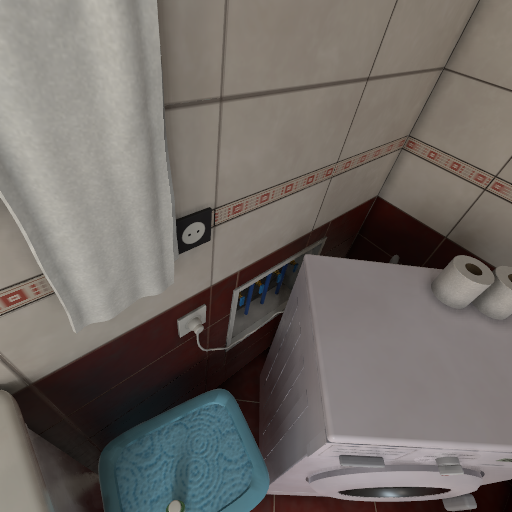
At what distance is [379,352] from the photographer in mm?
627

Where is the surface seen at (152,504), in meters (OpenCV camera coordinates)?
(-0.228, 0.548, 0.649)

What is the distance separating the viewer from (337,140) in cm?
71.6

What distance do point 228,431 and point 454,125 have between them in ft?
3.592

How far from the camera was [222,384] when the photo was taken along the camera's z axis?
53.63 inches

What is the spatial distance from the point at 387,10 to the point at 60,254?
27.27 inches

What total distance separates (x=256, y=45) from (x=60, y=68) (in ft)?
0.892

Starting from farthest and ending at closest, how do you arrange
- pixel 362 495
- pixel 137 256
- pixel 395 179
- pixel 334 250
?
pixel 334 250
pixel 395 179
pixel 362 495
pixel 137 256

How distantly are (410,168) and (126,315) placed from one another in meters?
1.015

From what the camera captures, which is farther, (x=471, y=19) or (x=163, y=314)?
(x=471, y=19)

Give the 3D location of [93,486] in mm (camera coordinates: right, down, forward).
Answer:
(-486, 689, 879)

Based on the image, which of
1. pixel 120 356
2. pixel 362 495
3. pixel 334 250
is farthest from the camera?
pixel 334 250

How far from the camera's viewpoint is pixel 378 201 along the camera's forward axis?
117.9 centimetres

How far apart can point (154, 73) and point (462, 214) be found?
1035 millimetres

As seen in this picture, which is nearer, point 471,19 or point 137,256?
point 137,256

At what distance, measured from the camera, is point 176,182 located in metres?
0.471

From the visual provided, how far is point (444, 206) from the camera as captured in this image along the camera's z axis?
39.51 inches

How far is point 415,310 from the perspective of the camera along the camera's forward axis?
72.2 centimetres

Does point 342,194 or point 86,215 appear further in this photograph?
point 342,194

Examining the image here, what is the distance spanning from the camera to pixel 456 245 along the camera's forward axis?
1025 mm

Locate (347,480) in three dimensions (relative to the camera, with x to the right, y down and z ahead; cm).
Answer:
(21.5, 52.8, 69.2)

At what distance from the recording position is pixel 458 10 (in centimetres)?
71.5

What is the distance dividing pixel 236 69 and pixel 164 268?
1.074 ft
